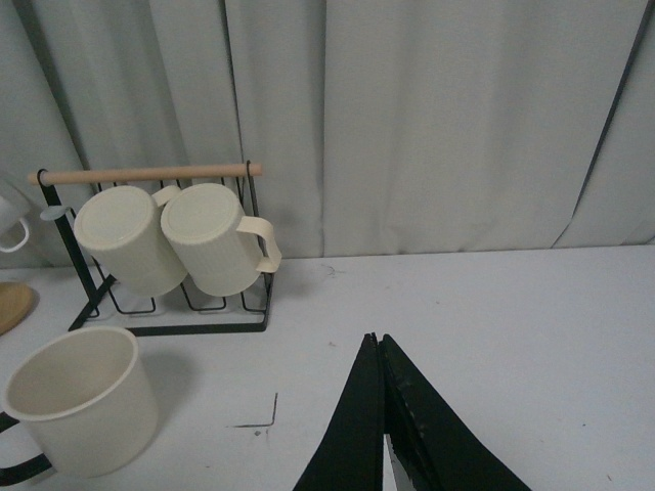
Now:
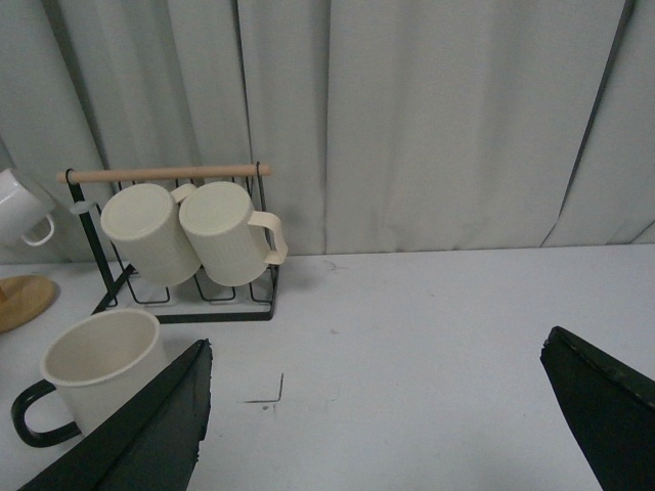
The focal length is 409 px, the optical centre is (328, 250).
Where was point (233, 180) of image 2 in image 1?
[223, 181]
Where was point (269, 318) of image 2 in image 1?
[263, 329]
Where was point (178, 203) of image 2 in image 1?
[160, 207]
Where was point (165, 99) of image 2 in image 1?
[146, 93]
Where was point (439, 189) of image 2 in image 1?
[445, 188]
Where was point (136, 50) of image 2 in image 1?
[112, 38]
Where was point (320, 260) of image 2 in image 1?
[318, 263]
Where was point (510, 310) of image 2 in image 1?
[521, 319]
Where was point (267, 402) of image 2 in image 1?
[259, 426]
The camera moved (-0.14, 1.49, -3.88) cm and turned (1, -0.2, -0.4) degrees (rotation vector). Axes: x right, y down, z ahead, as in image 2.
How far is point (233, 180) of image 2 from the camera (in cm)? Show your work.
Same point in image 1: (223, 181)
Lens distortion: small
Without the rotation = (223, 181) rotated by (-1, 0.2, 0.4) degrees = (225, 188)
Shift in x = 225 - 233 = -8 px, too small to triangulate
Depth by eye ≈ 50.5 cm
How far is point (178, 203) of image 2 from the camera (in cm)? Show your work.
Same point in image 1: (160, 207)
Lens distortion: small
Without the rotation = (160, 207) rotated by (-1, 0.2, 0.4) degrees = (162, 213)
Shift in x = 162 - 178 = -16 px
Pixels from centre = 162 - 328 = -166 px
Depth = (focal length · move right - pixels from centre · move ahead) / shift = (409 · (-0.14) - (-166) · (-3.88)) / (-16) = (-57.26 - 644.08) / (-16) = -701.34 / (-16) = 43.8 cm
